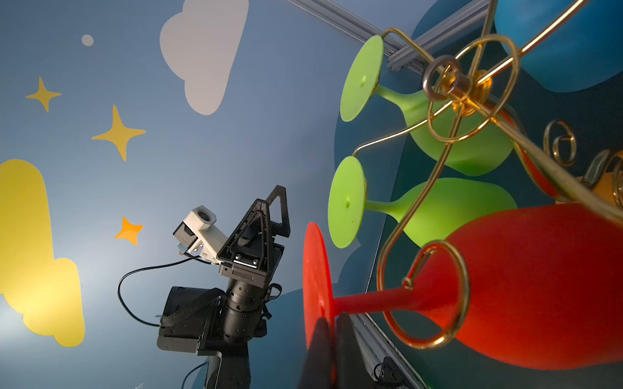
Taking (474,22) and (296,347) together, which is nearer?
(474,22)

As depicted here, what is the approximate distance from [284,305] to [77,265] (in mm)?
491

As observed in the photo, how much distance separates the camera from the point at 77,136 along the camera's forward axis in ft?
1.89

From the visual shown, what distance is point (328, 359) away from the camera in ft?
0.24

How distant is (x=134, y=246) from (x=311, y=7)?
2.346 ft

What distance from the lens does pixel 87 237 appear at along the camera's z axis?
601 mm

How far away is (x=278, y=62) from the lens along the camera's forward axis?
66.5 centimetres

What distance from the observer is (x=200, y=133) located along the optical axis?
2.089 feet

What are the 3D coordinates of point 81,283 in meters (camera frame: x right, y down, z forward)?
(-0.514, 0.186, 0.608)

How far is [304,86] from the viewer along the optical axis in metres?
0.69

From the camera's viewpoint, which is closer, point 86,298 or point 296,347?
point 86,298

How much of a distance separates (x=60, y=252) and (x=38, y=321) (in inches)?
5.69

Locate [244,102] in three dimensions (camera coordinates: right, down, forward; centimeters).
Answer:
(-16.9, -22.5, 65.6)

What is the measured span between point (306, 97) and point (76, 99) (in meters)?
0.51

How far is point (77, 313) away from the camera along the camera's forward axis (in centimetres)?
61.3

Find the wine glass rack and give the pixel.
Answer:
(459, 85)

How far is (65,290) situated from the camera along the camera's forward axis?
0.60 metres

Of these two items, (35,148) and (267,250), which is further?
(35,148)

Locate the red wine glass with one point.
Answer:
(547, 286)
